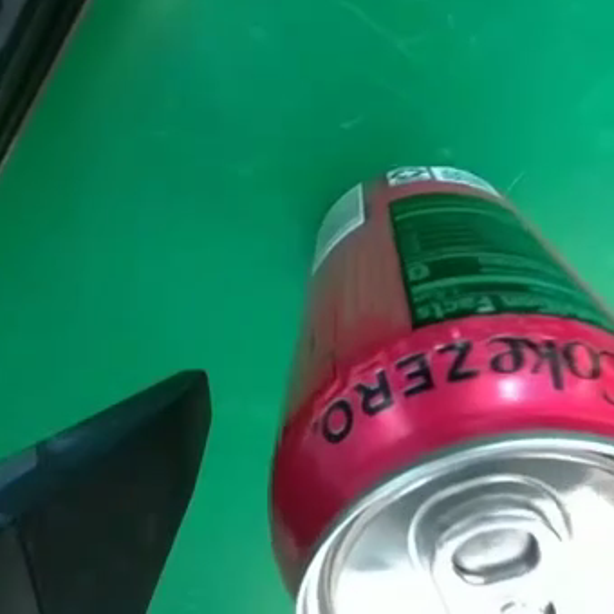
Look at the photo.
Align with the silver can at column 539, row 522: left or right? Right, judging by the image.
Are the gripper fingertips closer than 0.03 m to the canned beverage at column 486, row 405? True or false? False
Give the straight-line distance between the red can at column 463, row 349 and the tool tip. Roughly 39 mm.
